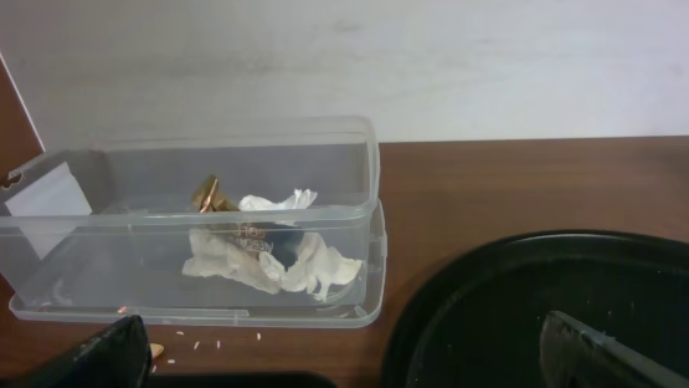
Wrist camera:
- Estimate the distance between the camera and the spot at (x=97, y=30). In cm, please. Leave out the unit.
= 58.5
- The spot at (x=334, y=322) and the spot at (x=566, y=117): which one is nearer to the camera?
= spot at (x=334, y=322)
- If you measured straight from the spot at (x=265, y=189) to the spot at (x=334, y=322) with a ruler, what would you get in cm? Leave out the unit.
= 21.2
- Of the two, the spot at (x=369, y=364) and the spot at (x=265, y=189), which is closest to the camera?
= spot at (x=369, y=364)
